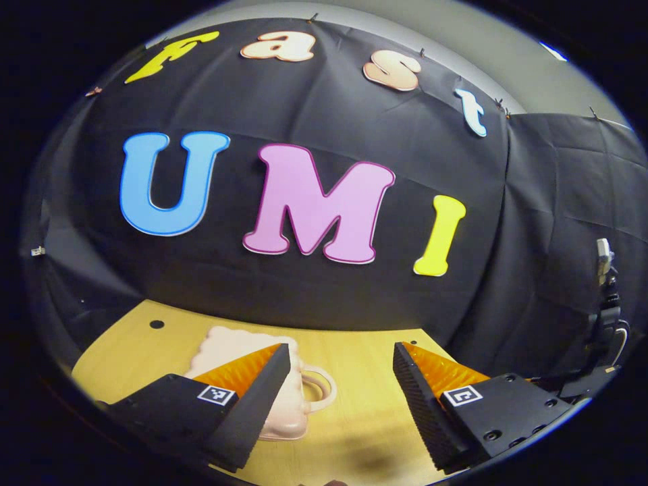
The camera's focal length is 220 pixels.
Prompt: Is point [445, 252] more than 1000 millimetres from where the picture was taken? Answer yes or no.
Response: No.

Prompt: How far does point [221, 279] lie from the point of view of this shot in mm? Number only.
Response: 593

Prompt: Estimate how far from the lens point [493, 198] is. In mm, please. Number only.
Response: 611

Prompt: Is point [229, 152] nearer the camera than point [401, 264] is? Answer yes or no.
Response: Yes.

